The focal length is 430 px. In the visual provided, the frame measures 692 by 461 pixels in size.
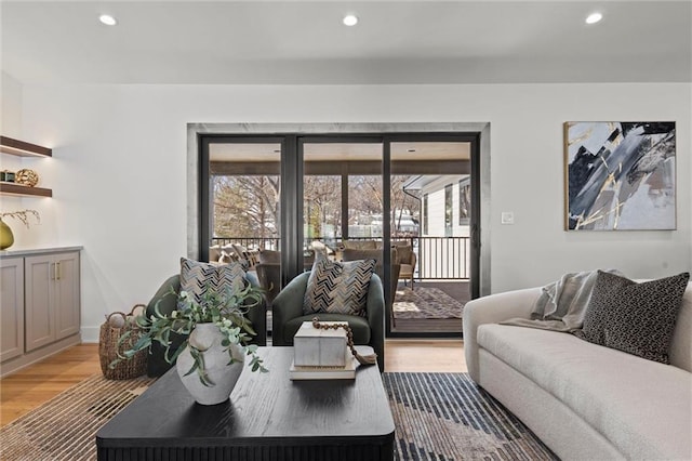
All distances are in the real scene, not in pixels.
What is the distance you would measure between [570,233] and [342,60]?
8.74 ft

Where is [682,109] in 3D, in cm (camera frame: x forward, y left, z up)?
(409, -322, 115)

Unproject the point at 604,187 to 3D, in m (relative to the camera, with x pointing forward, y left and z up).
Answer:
(4.02, -2.43, 0.40)

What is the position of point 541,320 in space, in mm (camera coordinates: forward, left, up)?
(2727, -1244, -575)

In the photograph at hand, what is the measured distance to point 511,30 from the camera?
3.21 meters

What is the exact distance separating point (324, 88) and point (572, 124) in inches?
93.4

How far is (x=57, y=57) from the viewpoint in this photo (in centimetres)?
362

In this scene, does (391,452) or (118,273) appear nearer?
(391,452)

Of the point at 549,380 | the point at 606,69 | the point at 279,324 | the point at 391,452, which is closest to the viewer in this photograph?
the point at 391,452

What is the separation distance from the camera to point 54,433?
2260 millimetres

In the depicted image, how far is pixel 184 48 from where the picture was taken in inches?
136

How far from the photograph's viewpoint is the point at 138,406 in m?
1.60

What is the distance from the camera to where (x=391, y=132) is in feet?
13.5

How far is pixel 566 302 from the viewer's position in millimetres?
2693

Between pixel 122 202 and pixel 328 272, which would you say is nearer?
pixel 328 272

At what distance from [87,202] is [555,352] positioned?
4119 mm

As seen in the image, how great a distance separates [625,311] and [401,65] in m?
2.59

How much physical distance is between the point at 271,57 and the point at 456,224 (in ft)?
7.65

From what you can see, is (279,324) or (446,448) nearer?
(446,448)

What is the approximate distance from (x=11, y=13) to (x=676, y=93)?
5.62 metres

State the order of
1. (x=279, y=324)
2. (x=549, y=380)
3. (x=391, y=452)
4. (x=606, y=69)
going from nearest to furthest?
(x=391, y=452) < (x=549, y=380) < (x=279, y=324) < (x=606, y=69)

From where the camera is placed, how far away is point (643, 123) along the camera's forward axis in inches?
159

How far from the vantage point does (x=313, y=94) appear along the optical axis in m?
4.11
